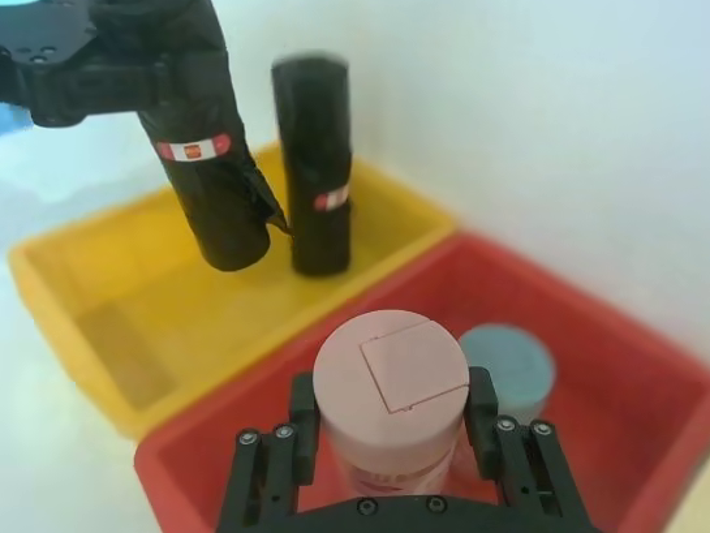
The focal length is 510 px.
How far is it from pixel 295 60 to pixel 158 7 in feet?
0.432

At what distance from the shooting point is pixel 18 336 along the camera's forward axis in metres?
0.362

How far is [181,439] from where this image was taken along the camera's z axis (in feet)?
0.775

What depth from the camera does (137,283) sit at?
389 mm

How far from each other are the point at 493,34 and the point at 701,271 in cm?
17.6

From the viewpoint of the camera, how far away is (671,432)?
265 mm

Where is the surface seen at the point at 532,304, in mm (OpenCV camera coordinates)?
(111, 24, 317)

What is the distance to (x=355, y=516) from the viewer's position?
101mm

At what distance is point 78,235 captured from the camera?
1.128 ft

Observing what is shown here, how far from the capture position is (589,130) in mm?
280

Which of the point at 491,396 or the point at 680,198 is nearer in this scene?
the point at 491,396

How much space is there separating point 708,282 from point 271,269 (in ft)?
0.949

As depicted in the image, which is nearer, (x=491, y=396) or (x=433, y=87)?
(x=491, y=396)

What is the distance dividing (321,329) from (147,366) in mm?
138

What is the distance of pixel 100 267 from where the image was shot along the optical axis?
365mm

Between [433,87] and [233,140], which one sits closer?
[233,140]

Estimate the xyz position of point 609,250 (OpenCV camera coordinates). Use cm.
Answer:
(15.3, -0.9, 30.4)

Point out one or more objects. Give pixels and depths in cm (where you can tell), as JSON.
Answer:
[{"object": "red-and-white label band", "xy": [194, 149]}, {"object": "pink-lidded jar", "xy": [386, 382], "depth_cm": 15.1}, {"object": "twin black roll", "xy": [314, 159], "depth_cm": 33.1}, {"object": "blue-lidded jar", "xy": [508, 369], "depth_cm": 23.9}]
